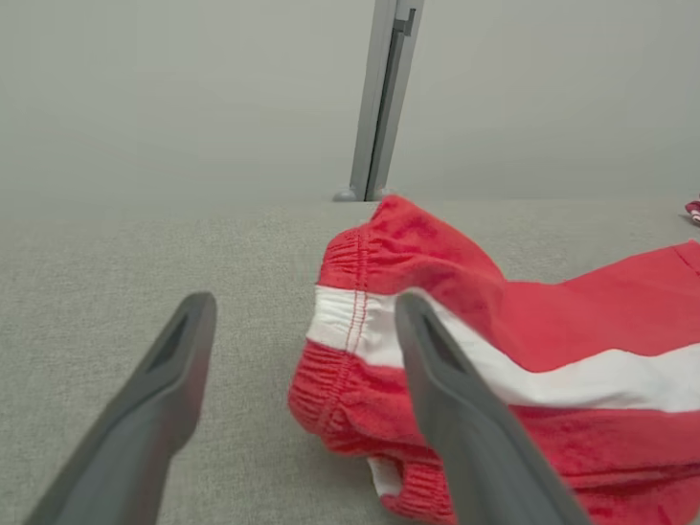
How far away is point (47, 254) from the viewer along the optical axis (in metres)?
0.327

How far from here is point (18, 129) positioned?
1.935 feet

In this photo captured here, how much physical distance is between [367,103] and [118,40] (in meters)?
0.342

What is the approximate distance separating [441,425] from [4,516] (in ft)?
0.642

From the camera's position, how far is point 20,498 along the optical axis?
180mm

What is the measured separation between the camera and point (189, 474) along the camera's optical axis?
0.648 feet

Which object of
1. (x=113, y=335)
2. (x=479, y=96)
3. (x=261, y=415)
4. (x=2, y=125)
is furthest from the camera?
(x=479, y=96)

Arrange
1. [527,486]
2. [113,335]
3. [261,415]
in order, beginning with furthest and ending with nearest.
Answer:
[113,335] → [261,415] → [527,486]

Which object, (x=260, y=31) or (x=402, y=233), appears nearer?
(x=402, y=233)

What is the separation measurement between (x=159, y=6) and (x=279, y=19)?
0.483 ft

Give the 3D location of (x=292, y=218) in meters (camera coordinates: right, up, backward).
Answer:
(-0.051, 0.039, -0.413)

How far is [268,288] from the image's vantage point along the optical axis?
31.2 centimetres

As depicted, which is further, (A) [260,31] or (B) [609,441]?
(A) [260,31]

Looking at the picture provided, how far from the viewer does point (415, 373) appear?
0.290 feet

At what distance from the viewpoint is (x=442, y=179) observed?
2.655 feet

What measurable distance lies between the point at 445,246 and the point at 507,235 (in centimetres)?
24.1

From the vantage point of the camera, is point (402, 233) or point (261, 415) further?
point (261, 415)

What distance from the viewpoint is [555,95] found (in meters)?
0.770

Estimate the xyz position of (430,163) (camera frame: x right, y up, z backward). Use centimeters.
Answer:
(13.1, 16.3, -78.6)

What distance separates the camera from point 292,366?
0.254m

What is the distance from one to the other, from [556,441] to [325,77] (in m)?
0.584

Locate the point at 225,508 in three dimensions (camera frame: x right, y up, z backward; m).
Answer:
(-0.052, -0.102, -0.189)

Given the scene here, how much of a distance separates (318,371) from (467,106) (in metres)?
0.674
